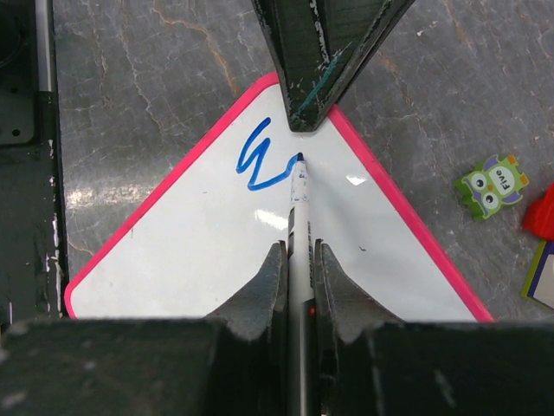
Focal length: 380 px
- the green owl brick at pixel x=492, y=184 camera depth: 36.9 centimetres.
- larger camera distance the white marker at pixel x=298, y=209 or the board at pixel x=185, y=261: The board.
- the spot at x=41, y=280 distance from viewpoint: 34.5 centimetres.
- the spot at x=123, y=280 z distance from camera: 27.2 centimetres.
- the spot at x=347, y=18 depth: 14.1 centimetres.
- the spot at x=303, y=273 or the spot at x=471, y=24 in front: The spot at x=303, y=273.
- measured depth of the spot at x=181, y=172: 22.2 centimetres.
